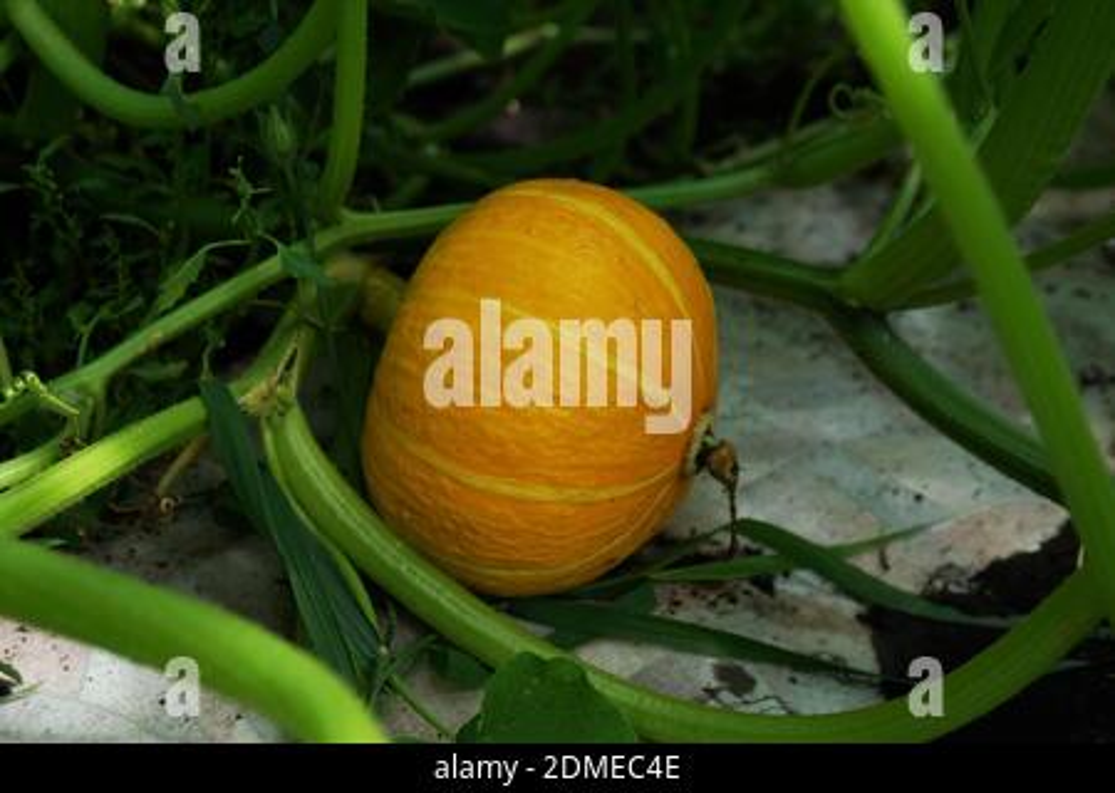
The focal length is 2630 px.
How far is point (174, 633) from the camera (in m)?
0.944
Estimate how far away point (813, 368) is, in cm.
148.8
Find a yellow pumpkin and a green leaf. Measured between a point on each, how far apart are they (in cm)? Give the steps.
Yellow pumpkin: at (536, 452), depth ~ 121.3 cm
Green leaf: at (670, 635), depth ~ 125.5 cm
Offset across the image ~ 10.9 cm
Depth offset = 125.5 - 121.3 = 4.2 cm
Straight-line distance = sqrt(offset across the image**2 + depth offset**2) = sqrt(10.9**2 + 4.2**2) = 11.7 cm
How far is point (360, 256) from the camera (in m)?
1.352
